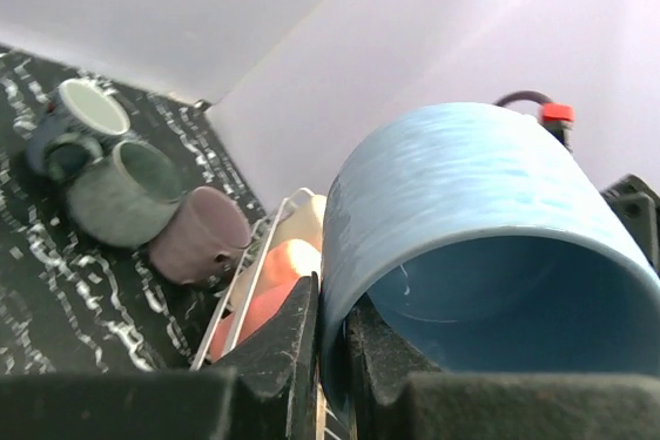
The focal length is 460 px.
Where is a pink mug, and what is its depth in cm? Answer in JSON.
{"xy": [204, 238], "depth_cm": 48.2}
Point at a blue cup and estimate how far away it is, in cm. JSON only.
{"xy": [469, 224], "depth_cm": 10.0}
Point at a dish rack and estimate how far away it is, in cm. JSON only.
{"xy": [255, 256], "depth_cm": 50.4}
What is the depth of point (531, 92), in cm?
69.0
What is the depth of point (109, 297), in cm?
43.5
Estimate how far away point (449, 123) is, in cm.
13.9
